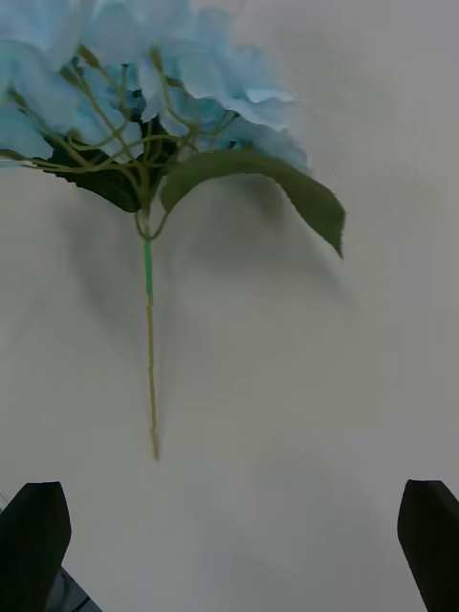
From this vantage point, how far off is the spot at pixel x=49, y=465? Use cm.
~30 centimetres
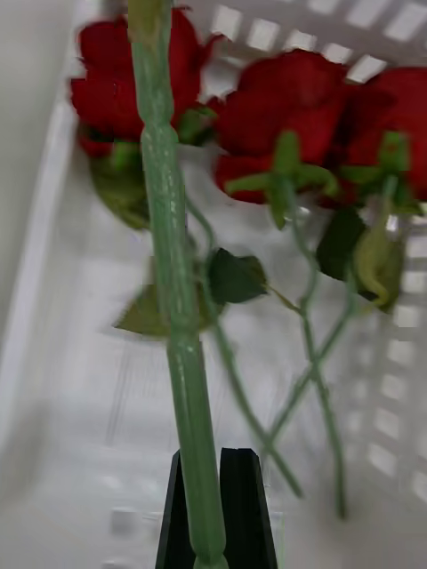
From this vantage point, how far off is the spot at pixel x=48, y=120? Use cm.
~23 centimetres
